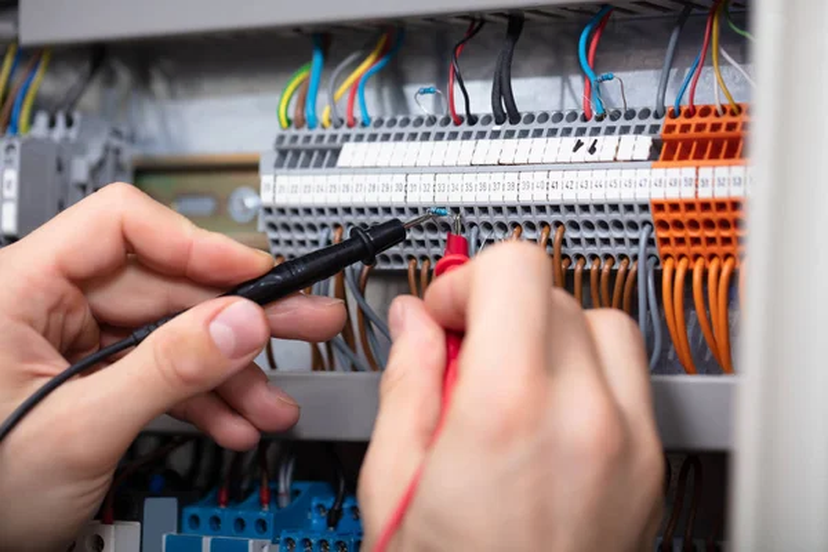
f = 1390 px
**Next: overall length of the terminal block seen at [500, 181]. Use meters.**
0.183 m

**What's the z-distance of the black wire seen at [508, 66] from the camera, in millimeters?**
536 mm

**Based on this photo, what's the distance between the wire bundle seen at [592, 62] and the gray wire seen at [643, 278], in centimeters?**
9.3 cm

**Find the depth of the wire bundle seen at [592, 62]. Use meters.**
0.548 m

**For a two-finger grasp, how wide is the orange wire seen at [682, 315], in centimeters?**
0.3 cm

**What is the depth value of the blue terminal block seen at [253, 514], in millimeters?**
542 mm

